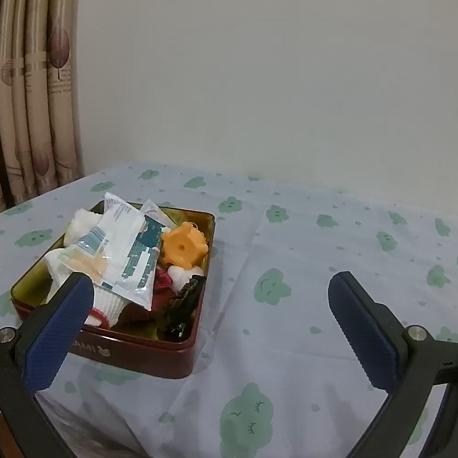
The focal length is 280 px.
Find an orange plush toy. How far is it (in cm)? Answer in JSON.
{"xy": [183, 245], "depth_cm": 30.7}
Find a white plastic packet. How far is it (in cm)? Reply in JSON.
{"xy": [118, 254], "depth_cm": 25.0}
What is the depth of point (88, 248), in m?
0.23
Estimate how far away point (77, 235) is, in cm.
29.5
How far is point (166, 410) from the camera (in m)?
0.17
